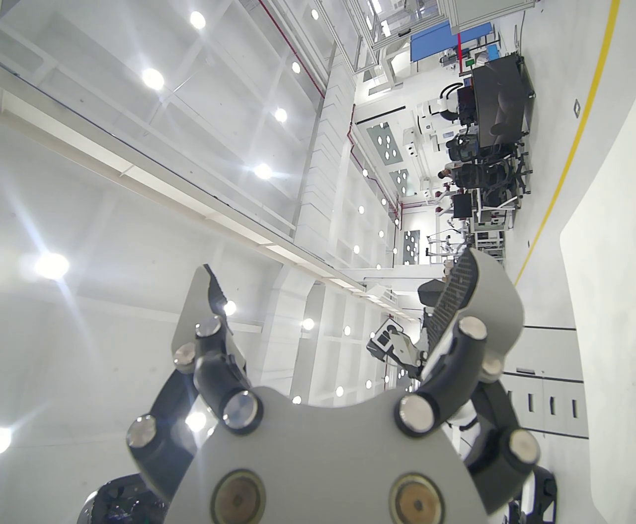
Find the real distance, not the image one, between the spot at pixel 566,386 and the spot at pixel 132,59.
about 6.0 m
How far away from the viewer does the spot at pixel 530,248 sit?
about 3.7 m
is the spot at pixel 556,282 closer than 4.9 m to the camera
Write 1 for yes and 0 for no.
1
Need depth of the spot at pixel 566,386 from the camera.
about 1.6 m
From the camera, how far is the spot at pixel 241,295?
about 4.0 m
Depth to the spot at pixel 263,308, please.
about 4.3 m
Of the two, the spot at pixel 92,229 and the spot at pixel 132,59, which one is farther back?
the spot at pixel 132,59
